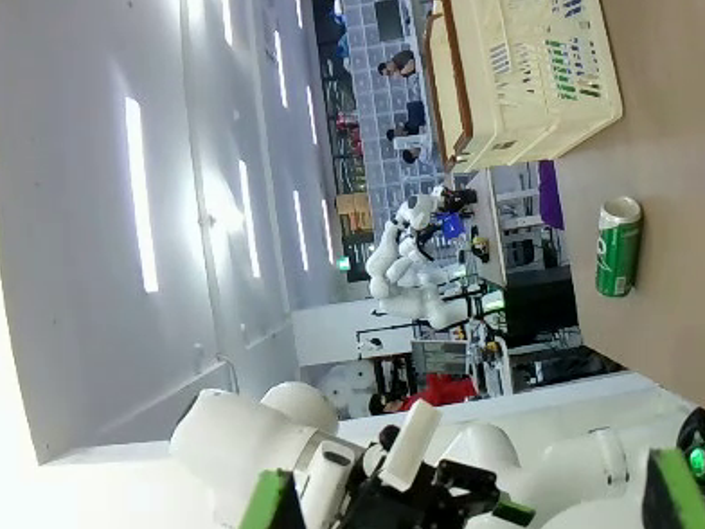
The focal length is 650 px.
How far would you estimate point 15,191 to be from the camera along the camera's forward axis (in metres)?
2.133

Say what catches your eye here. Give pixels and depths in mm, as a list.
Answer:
- basket (531, 56): 753 mm
- green can (619, 247): 764 mm

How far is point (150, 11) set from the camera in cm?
339.8

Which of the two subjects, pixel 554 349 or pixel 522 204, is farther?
pixel 522 204

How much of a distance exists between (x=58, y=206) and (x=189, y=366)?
1.244 meters

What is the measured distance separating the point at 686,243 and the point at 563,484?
475mm

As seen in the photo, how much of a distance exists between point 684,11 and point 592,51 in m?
0.220

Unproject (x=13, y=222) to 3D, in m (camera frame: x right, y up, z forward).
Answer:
(-1.212, 0.149, 2.097)

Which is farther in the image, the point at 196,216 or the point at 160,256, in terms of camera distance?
the point at 196,216

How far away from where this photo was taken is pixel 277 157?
5.160 metres

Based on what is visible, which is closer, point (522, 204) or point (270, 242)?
point (522, 204)

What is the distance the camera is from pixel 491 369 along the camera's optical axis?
137.88 inches

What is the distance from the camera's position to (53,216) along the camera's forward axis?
2.360 metres

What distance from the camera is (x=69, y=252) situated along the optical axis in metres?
2.432

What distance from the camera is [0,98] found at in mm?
2074

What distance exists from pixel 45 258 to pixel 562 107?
208.2 cm

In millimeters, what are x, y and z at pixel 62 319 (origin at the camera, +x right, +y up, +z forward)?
(-1115, -205, 2311)

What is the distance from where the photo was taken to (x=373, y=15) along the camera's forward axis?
214.96 inches
